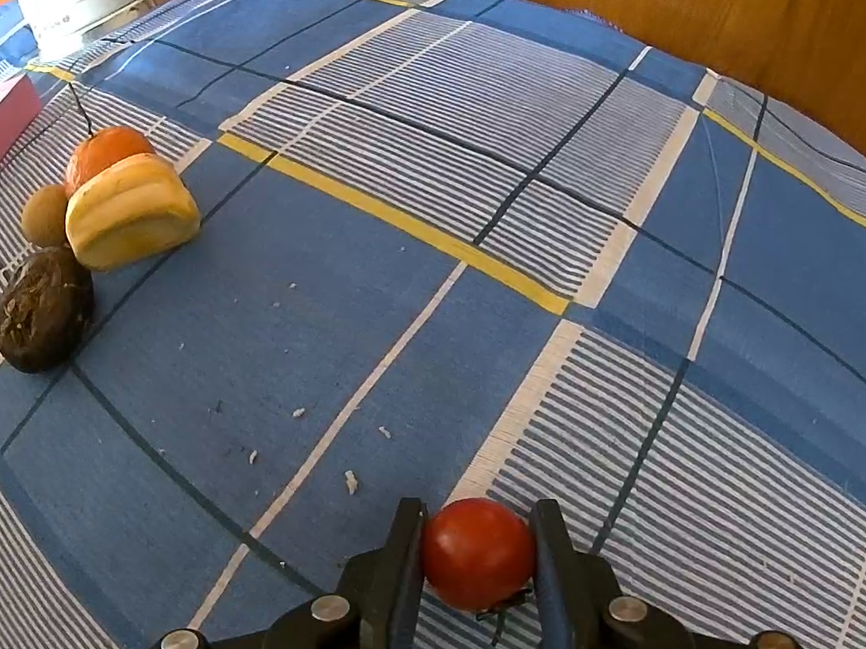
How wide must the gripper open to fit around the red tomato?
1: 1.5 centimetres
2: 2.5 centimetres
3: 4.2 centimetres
2: 2.5 centimetres
